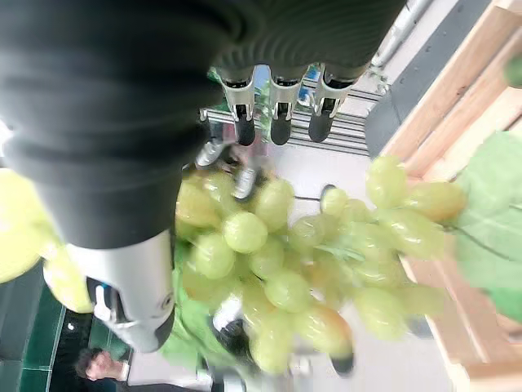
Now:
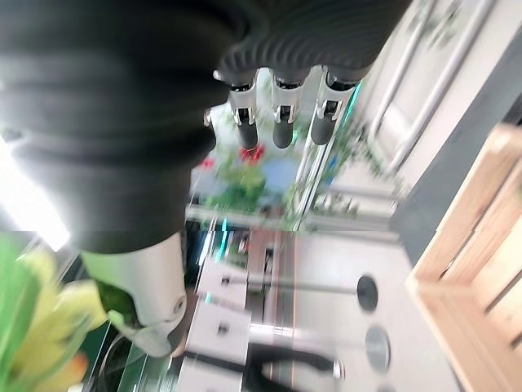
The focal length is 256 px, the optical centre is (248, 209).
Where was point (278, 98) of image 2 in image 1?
moved
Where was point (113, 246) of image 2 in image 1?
on the gripper
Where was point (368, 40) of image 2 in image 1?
on the gripper
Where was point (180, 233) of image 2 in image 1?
on the gripper
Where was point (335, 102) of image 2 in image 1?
on the gripper
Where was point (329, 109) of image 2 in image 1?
on the gripper
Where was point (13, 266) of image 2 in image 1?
out of view
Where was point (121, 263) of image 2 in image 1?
on the gripper
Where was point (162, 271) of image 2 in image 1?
on the gripper
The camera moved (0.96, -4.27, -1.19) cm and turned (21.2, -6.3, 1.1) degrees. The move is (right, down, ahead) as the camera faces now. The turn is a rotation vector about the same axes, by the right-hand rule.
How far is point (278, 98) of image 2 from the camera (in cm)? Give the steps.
In image 1: it moved, so can't triangulate
Depth ≈ 16.0 cm
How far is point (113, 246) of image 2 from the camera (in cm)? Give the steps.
In image 1: it moves with the camera, so can't triangulate
Depth ≈ 6.9 cm
